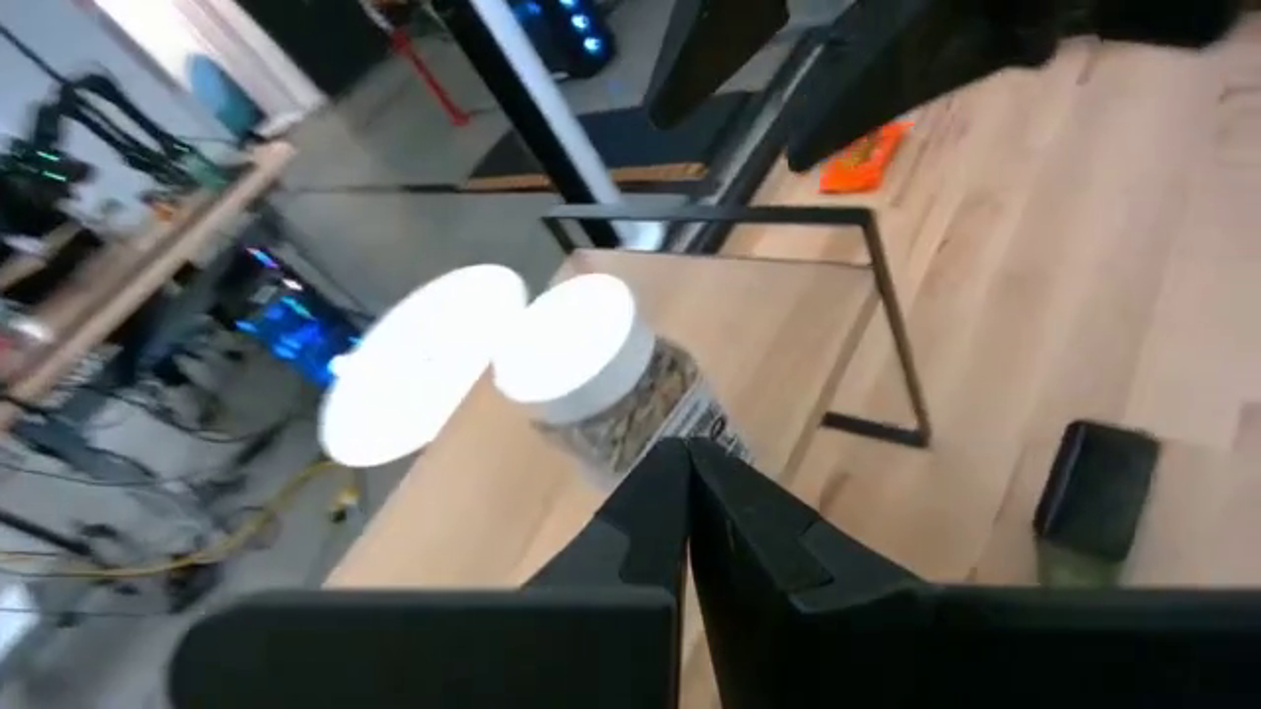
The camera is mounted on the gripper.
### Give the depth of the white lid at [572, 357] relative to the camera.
16.7 centimeters

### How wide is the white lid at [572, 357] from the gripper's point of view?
4.1 centimeters

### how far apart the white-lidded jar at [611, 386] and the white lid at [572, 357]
1.3 centimeters

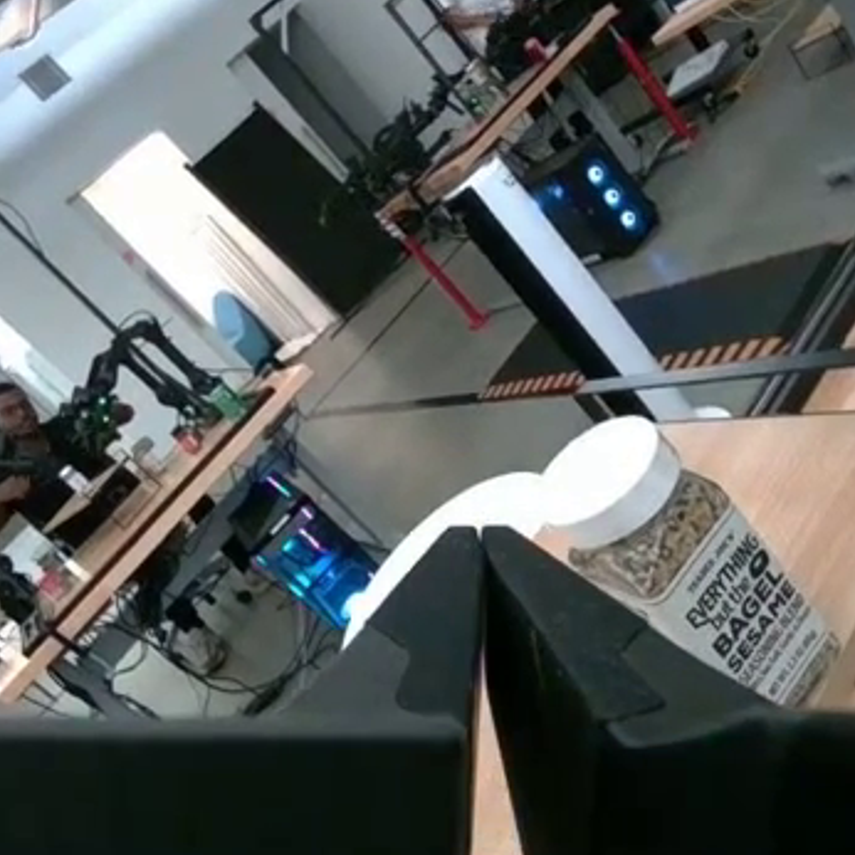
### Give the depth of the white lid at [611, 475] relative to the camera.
23.2 centimeters

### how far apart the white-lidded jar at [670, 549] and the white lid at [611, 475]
2.7 centimeters

